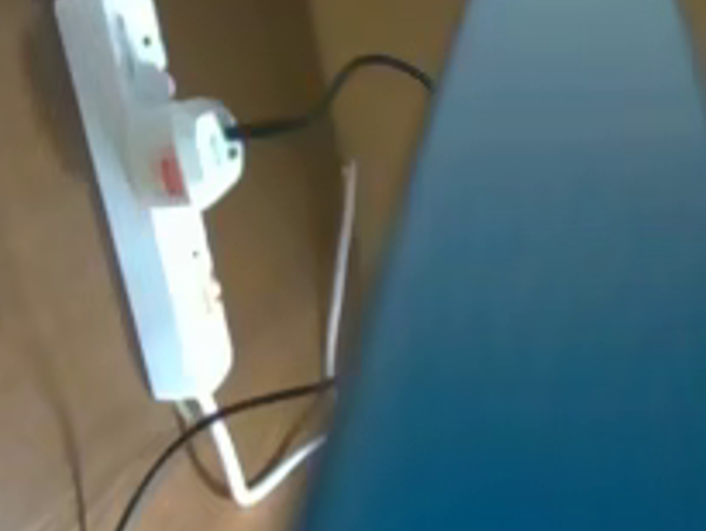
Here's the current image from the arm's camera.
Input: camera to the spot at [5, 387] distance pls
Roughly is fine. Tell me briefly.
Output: Around 49 cm.
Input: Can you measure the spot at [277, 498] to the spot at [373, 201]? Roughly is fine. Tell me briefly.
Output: Estimated: 32 cm.
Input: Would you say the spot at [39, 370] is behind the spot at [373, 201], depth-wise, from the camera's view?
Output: no
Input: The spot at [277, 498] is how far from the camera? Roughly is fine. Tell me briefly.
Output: It's roughly 75 cm from the lens.
